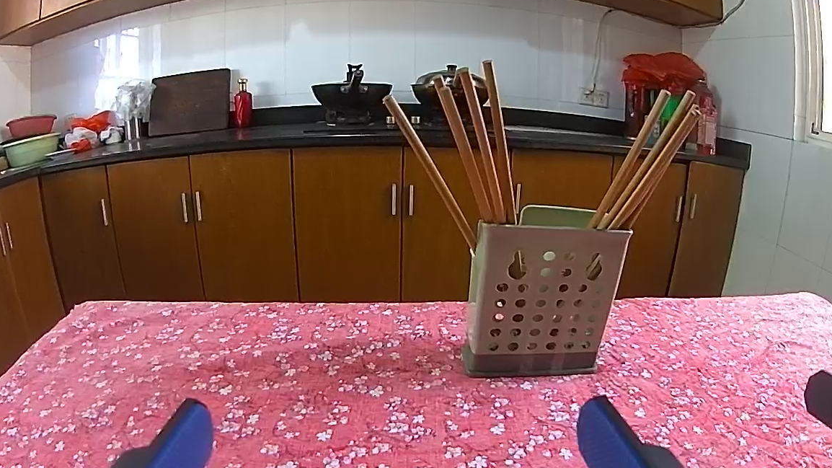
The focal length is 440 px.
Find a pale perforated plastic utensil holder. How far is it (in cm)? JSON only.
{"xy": [537, 313], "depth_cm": 37.2}
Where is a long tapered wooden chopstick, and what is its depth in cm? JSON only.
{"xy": [465, 231], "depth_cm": 35.6}
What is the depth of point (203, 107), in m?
1.83
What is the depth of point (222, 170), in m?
1.46
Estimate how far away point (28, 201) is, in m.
1.35
